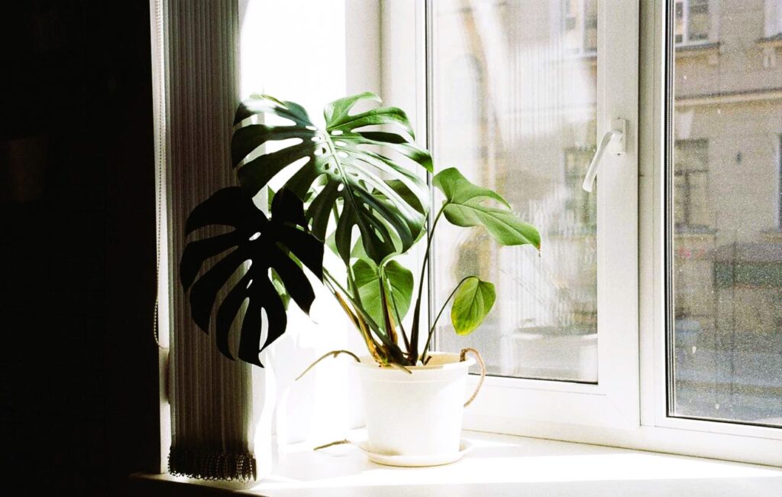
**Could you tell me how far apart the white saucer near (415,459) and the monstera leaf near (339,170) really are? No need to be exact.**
Approximately 0.5 m.

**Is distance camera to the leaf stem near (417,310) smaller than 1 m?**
No.

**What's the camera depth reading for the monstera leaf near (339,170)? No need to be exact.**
Approximately 1.7 m.

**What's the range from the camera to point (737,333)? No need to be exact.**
Approximately 1.8 m.

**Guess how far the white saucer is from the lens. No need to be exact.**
Approximately 1.7 m.

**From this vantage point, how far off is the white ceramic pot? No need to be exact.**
Approximately 1.7 m.

